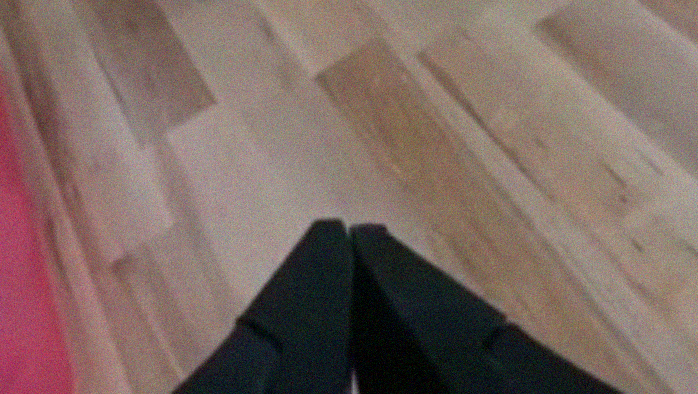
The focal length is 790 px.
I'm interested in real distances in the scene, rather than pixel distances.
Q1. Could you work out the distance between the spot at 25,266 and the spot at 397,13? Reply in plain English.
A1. I get 20.5 centimeters.

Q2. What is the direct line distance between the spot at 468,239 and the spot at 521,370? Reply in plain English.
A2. approx 24.2 centimeters

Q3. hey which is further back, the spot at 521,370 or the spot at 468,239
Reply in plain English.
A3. The spot at 468,239 is more distant.

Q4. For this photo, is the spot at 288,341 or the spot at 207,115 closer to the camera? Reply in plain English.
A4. The closer one is the spot at 288,341.

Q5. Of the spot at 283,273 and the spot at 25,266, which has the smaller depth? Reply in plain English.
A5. The spot at 283,273 is closer.

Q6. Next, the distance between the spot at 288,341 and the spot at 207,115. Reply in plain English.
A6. My estimate is 31.3 centimeters.

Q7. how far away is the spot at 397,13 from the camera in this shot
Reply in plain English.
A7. The depth is 37.6 centimeters.

